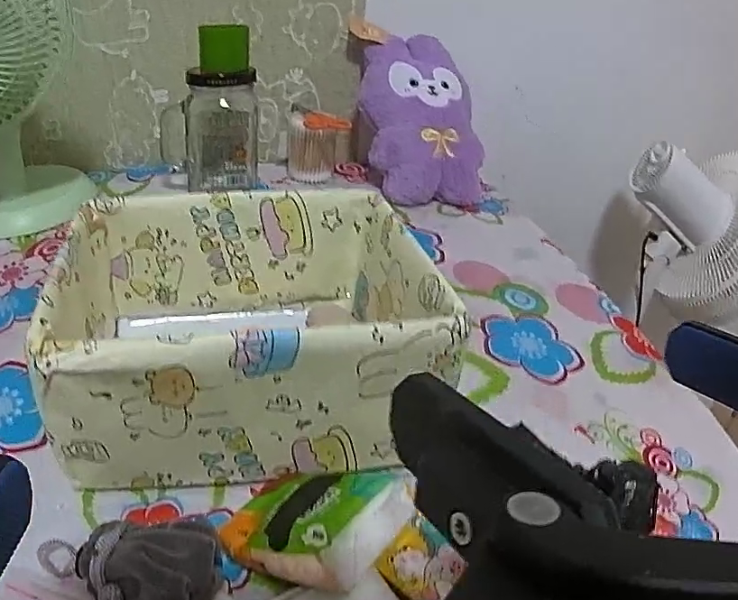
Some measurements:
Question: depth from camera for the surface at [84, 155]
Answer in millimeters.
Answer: I'd say 619 mm.

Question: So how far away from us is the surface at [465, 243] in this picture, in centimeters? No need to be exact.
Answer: That's 54 cm.

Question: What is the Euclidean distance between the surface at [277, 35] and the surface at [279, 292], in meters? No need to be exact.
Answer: 0.40 m or so.

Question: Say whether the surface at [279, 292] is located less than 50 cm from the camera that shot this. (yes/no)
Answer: Yes.

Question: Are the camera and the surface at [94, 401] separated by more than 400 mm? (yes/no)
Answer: No.

